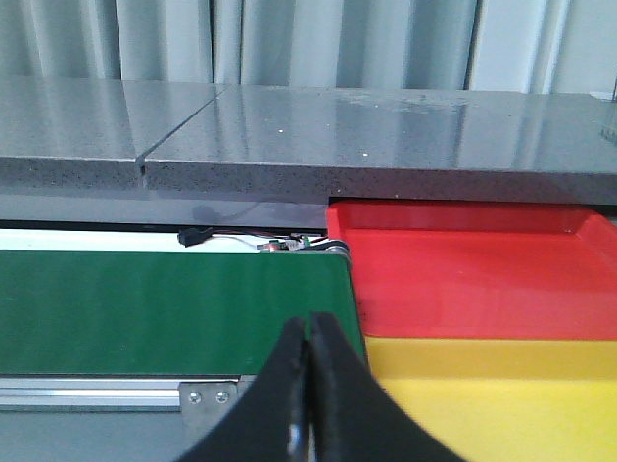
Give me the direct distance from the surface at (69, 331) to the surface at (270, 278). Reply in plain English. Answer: Somewhere around 14.2 centimeters.
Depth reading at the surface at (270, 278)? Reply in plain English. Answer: Its depth is about 37.6 centimeters.
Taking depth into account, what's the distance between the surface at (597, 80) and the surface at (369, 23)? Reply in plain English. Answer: My estimate is 54.0 centimeters.
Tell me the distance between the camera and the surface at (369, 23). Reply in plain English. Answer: Its depth is about 112.7 centimeters.
